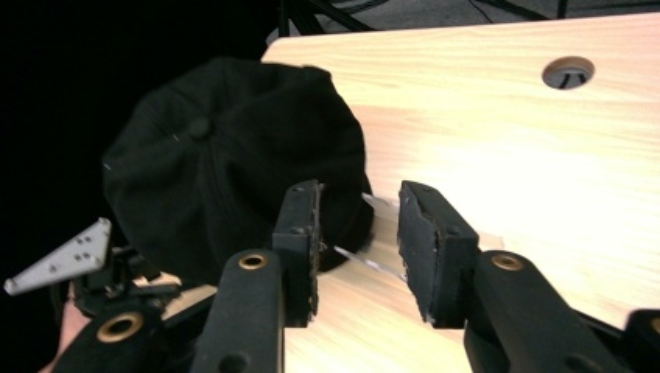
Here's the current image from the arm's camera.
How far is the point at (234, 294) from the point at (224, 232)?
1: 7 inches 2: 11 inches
1
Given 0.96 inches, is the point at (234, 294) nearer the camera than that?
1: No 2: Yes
1
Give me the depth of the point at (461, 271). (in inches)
3 inches.
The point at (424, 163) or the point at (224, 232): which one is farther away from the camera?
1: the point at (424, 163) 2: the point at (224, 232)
1
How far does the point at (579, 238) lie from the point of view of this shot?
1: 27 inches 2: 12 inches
2
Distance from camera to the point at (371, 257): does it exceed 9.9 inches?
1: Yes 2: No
1
